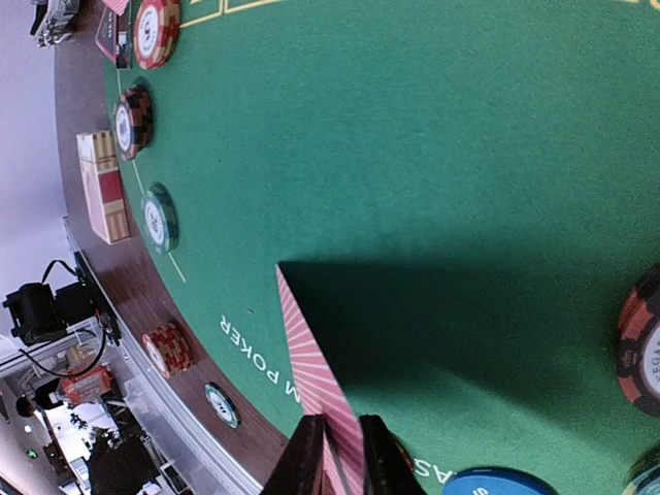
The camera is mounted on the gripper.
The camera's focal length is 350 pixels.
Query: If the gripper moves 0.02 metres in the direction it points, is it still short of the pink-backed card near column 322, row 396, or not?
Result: no
